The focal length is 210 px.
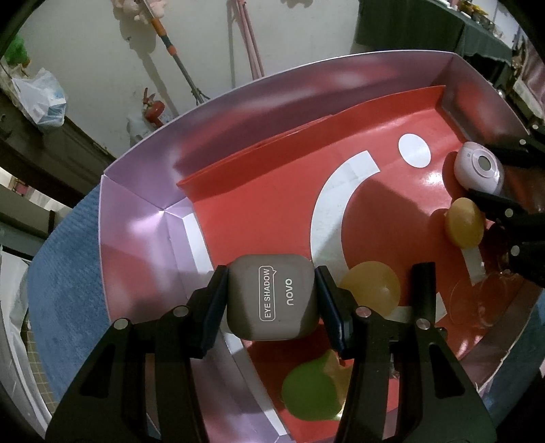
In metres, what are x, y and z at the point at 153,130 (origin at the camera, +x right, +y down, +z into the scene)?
(-0.673, -0.498, 0.996)

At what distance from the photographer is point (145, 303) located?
0.095 m

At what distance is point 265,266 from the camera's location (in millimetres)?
110

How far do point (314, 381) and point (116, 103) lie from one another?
132.0cm

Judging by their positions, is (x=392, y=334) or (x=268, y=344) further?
(x=268, y=344)

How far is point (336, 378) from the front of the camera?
78mm

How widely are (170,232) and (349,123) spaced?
0.159 metres

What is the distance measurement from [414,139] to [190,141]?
172mm

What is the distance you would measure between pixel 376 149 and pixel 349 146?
0.074 ft

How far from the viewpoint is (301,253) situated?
0.132 meters

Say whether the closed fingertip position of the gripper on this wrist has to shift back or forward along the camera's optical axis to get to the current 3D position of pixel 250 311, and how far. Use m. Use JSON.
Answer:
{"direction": "back", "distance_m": 0.036}

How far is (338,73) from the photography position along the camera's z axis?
4.07 inches

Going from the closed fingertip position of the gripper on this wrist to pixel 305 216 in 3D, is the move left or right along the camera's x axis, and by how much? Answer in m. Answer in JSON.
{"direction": "right", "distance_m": 0.023}

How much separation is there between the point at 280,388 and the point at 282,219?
0.380ft

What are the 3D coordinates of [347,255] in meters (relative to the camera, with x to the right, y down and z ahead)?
(0.049, 0.024, 0.127)

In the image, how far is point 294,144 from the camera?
5.35 inches

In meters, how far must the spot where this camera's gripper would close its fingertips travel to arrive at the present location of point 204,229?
0.056

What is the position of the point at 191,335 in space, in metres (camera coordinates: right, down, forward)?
(-0.030, 0.045, 0.067)

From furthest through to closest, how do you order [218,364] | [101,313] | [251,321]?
[101,313]
[218,364]
[251,321]

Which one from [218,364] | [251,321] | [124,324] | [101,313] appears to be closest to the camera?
[124,324]

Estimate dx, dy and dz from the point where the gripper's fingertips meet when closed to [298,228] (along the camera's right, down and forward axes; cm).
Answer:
(1.8, -2.7, 0.6)

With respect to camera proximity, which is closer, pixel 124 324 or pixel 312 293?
pixel 124 324

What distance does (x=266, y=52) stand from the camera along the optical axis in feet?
3.018

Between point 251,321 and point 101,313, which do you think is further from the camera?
point 101,313

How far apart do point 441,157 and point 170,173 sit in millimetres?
216

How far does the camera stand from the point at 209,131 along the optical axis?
0.368 ft

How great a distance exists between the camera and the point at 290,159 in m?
0.147
